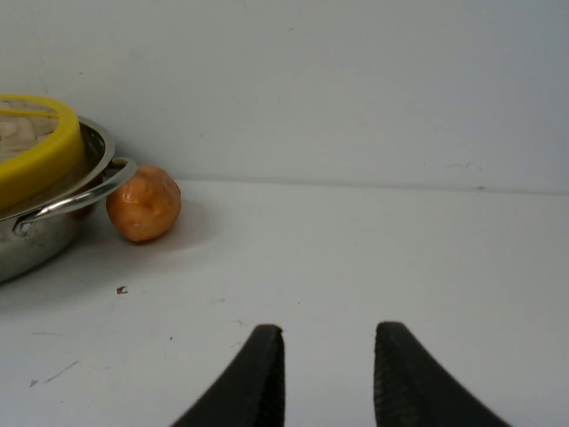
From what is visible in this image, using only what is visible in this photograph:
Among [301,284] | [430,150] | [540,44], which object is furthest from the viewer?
[430,150]

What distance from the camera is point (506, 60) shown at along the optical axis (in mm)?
511

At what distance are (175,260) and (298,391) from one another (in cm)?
18.3

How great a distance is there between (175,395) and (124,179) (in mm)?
175

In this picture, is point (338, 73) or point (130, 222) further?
point (338, 73)

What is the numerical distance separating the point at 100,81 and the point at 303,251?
0.919ft

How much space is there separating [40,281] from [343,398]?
265mm

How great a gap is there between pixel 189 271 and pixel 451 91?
31.0cm

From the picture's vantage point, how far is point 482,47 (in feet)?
1.66

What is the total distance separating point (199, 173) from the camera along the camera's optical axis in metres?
0.62

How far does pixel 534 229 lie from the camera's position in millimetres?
525

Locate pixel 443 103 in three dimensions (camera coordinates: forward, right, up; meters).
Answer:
(0.541, 0.161, 0.112)

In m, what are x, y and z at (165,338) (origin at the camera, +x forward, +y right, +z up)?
(0.387, -0.084, -0.089)

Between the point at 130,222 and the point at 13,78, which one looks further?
the point at 13,78

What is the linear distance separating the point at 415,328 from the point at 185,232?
0.777 ft

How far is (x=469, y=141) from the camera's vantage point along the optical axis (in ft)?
1.84

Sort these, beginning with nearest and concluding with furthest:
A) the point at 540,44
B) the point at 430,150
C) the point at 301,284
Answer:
the point at 301,284 < the point at 540,44 < the point at 430,150

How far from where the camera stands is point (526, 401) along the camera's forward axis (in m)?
0.33

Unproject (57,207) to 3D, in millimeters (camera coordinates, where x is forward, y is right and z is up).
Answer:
(404, -165, 4)

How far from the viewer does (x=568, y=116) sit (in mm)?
534

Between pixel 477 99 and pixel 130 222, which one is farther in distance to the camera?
pixel 477 99

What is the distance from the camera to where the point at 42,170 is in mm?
426

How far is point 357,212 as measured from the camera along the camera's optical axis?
55.6cm
